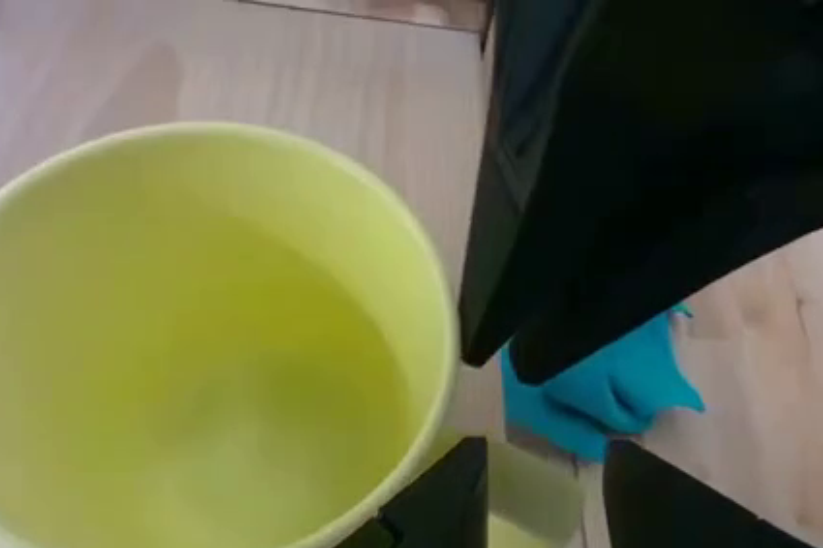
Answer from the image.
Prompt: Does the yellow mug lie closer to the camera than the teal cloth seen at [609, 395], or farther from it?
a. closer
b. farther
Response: a

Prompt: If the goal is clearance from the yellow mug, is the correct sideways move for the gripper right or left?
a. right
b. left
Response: a

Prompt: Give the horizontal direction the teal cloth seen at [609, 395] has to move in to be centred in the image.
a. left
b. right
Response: a

